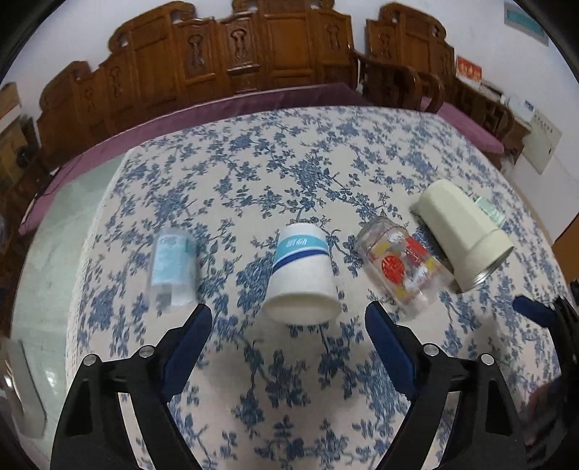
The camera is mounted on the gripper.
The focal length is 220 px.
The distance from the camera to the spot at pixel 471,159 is 39.8 cm.
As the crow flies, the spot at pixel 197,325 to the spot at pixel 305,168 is 31.5 cm.
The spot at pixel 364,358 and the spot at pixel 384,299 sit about 7.0 cm from each other.
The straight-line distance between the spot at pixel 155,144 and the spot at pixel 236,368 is 54.4 cm.
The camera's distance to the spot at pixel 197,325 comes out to 9.6 cm.
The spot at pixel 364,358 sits 19.2 cm from the camera.
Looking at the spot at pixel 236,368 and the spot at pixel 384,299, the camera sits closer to the spot at pixel 236,368.
